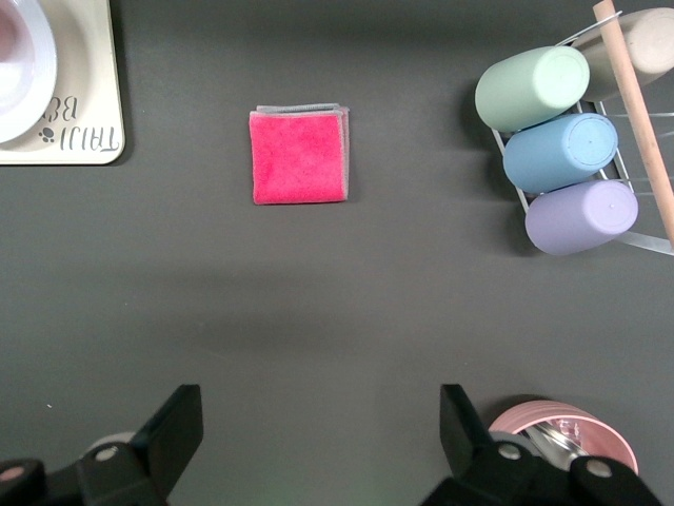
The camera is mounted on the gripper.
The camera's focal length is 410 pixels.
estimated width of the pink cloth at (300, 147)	12 cm
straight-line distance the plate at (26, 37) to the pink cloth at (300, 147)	37 cm
